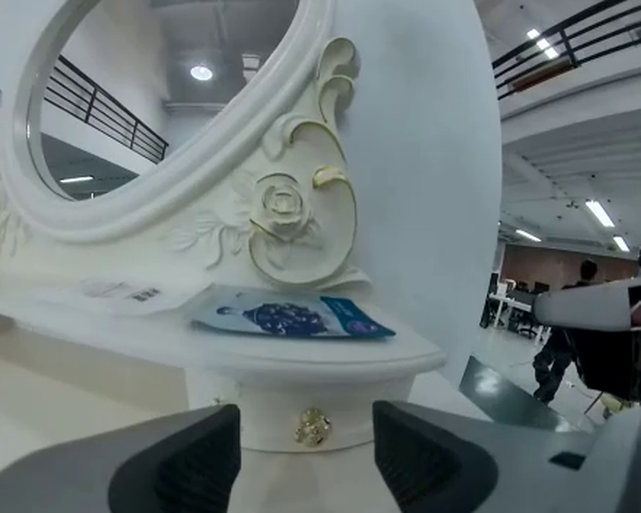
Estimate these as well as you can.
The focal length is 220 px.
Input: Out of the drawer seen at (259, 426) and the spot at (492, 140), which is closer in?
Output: drawer seen at (259, 426)
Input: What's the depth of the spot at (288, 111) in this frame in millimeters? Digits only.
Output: 217
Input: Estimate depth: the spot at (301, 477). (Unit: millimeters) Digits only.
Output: 104
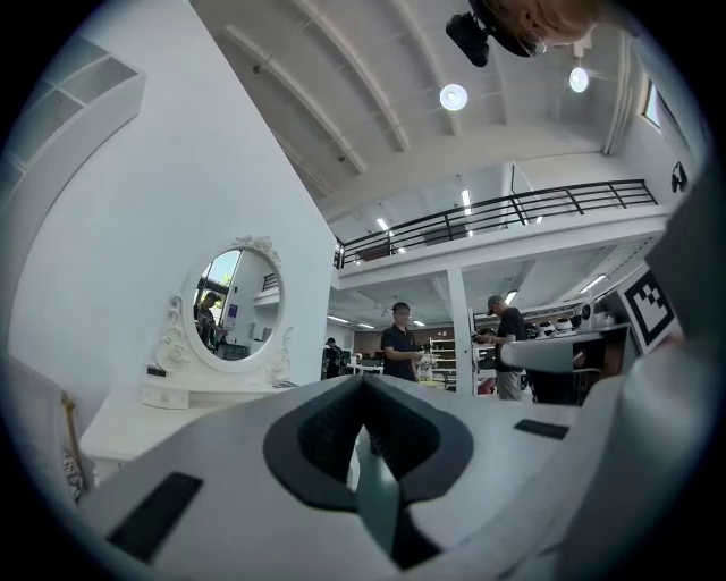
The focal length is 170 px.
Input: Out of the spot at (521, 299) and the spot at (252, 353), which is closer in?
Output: spot at (252, 353)
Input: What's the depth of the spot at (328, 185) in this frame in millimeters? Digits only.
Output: 5021
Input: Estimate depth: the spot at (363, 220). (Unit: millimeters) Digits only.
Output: 5493
